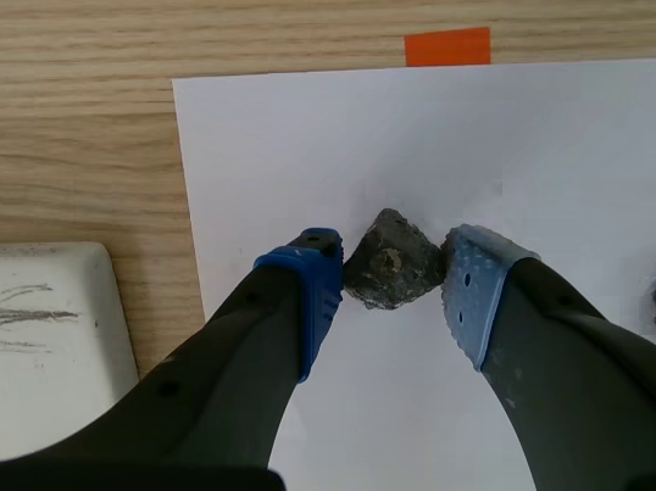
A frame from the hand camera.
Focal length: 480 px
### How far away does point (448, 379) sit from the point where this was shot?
5.5 in.

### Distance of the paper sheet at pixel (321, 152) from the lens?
4.8 in.

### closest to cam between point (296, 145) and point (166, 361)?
Point (166, 361).

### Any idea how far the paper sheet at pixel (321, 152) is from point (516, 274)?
2.2 in.

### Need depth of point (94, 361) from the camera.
5.2 in.

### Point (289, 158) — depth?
4.9 in.

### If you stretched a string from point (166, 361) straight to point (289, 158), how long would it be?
2.4 in.

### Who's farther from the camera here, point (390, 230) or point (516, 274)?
Point (390, 230).

